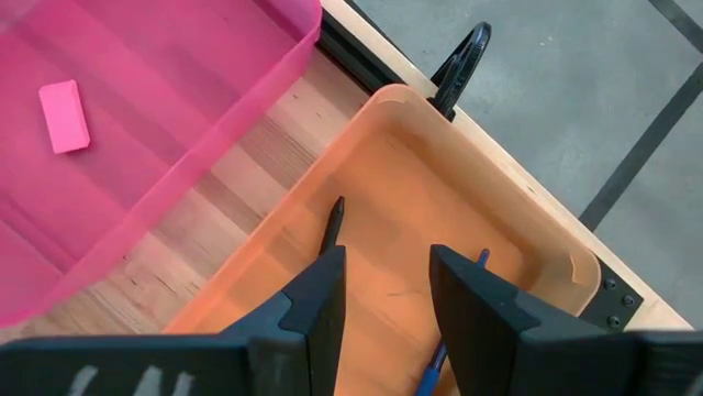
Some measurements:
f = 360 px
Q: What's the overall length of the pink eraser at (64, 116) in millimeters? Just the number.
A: 49
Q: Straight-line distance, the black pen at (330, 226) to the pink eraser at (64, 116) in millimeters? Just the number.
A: 202
